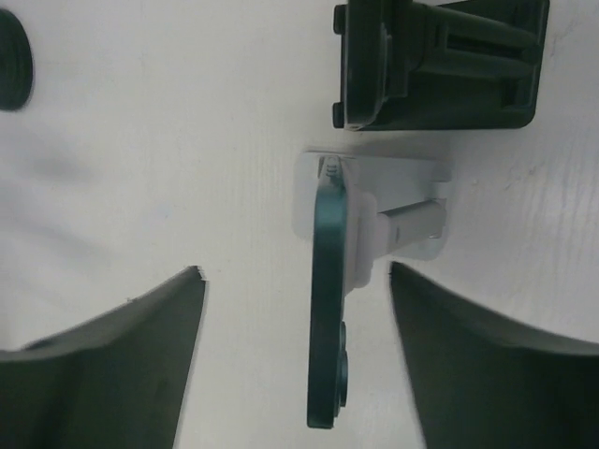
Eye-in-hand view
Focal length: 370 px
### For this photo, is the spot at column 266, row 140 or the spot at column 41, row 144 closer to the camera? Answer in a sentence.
Looking at the spot at column 266, row 140 and the spot at column 41, row 144, what sits nearer the lens is the spot at column 266, row 140.

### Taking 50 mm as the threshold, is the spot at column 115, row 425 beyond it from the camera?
yep

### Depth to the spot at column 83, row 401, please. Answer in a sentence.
The range from the camera to the spot at column 83, row 401 is 66 mm.

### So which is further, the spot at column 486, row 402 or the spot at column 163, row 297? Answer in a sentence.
Of the spot at column 486, row 402 and the spot at column 163, row 297, the one with the larger depth is the spot at column 163, row 297.

